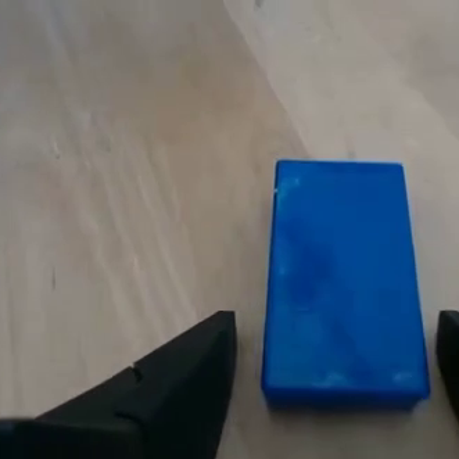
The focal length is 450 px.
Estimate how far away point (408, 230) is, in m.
0.109
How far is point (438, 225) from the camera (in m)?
0.128
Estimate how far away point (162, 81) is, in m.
0.163
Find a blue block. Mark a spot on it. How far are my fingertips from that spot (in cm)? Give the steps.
Where the fingertips would meet: pixel (335, 329), depth ≈ 10.9 cm
Blue block: pixel (343, 358), depth ≈ 9.4 cm
Forward = object depth − fingertip depth = 9.4 − 10.9 = -1.5 cm
Right of the fingertips ≈ 0.0 cm
Down from the fingertips ≈ 0.4 cm
Total distance = √(forward² + right² + down²) = √((-1.5)² + 0.0² + 0.4²) = 1.6 cm
